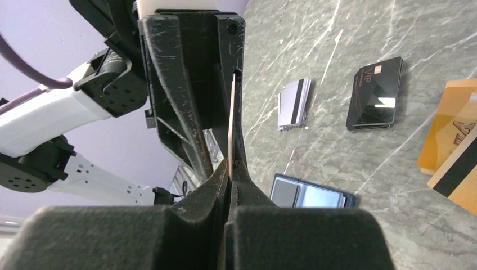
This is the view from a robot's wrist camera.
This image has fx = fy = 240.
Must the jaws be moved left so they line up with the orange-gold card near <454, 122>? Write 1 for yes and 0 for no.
0
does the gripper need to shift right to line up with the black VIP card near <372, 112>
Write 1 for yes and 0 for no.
1
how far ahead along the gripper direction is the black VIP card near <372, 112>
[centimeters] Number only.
13.4
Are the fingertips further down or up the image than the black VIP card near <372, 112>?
down
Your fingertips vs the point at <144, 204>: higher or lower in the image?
higher
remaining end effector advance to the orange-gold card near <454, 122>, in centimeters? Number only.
7.5
